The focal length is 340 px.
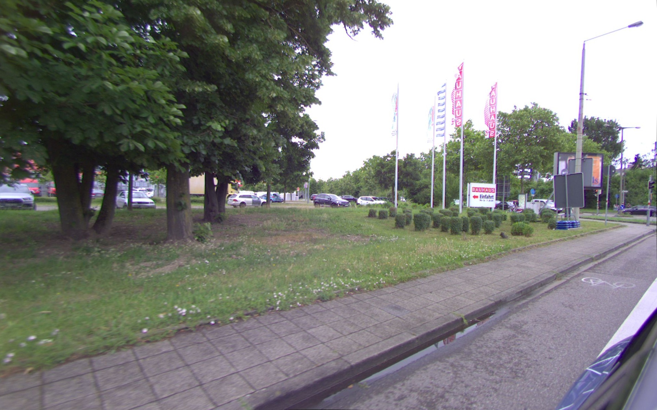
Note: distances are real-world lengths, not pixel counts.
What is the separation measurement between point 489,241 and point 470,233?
13.3 feet

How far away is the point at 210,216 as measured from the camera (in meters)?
15.7

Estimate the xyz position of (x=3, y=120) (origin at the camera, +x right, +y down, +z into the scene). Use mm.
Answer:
(-4866, -1186, 5153)

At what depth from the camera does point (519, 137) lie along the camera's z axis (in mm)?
45719

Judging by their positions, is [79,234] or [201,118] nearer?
[201,118]

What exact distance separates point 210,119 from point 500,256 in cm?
744

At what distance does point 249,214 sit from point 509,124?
37.5 metres

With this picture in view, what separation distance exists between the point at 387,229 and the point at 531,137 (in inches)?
1376

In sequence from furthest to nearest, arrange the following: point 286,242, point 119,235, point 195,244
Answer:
point 119,235 → point 286,242 → point 195,244

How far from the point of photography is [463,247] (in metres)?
8.58

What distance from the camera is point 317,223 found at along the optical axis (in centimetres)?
1556

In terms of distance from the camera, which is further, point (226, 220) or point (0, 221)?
point (226, 220)

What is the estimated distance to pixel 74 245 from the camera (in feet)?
26.9

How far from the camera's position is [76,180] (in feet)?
29.3

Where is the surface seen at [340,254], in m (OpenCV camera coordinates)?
(0.38, 1.17, 7.76)

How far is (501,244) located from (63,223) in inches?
454

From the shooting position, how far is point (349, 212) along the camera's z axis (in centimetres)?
2322

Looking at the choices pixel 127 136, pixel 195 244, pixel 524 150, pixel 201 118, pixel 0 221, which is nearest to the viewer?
pixel 127 136

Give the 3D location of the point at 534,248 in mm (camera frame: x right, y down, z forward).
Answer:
(5786, 1262, 9346)

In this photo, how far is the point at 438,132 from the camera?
32.0 m

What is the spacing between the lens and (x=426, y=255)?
23.9ft

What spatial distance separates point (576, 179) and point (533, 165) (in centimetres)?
2589
